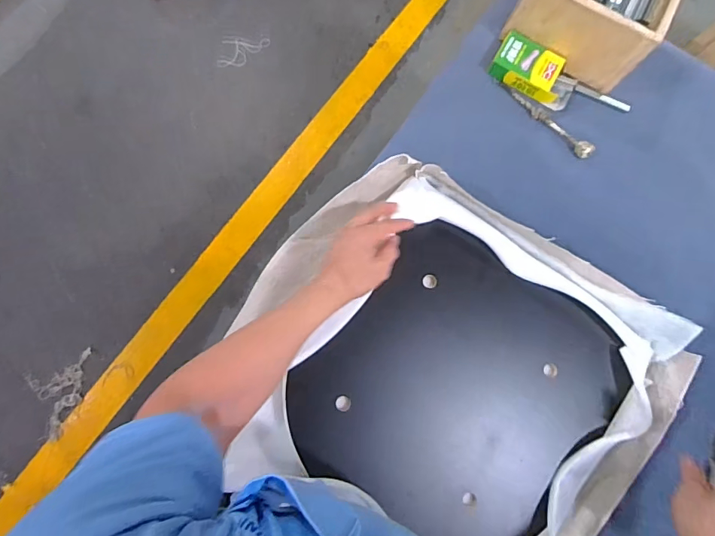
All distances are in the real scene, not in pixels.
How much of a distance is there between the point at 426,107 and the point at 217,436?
2.152ft

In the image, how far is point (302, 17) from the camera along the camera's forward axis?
5.544 ft

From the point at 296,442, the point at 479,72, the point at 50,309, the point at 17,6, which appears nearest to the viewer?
the point at 296,442

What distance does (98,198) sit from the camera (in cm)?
148.0

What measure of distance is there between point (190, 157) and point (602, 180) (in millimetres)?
1284

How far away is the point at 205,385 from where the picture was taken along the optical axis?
427 mm

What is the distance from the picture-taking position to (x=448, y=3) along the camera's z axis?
1753mm

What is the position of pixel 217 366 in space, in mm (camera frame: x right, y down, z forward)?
(-144, 101, 445)

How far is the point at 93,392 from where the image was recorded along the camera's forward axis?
134.4 cm

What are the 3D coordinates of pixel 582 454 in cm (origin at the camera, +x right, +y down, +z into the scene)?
(32.1, 26.7, 64.2)

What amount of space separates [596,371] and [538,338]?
0.099 m

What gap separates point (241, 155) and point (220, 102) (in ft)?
0.687

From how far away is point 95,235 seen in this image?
1463mm

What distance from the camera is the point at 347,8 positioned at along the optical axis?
1713 mm

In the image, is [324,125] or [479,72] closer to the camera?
[479,72]

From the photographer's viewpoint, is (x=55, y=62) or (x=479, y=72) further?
(x=55, y=62)

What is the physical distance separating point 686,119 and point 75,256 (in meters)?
1.663

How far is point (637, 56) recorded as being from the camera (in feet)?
2.450

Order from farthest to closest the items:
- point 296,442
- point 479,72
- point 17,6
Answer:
point 17,6 → point 479,72 → point 296,442

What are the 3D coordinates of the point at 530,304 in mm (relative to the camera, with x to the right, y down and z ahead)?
(261, 56, 679)

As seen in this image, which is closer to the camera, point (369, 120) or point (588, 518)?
point (588, 518)

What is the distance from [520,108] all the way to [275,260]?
0.507m

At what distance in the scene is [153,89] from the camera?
1.554 meters
